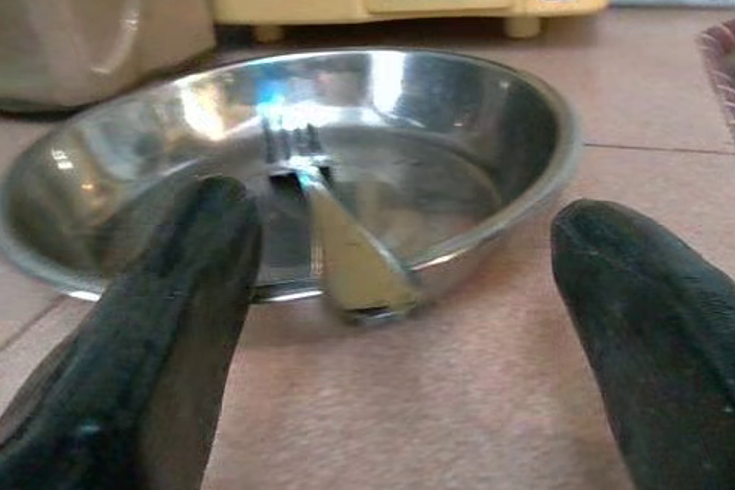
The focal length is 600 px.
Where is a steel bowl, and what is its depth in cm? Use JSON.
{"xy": [447, 147], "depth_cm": 21.2}
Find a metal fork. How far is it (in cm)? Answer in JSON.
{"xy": [363, 279], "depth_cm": 11.6}
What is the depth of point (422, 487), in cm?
11.0
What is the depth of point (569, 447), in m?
0.113
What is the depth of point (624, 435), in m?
0.080
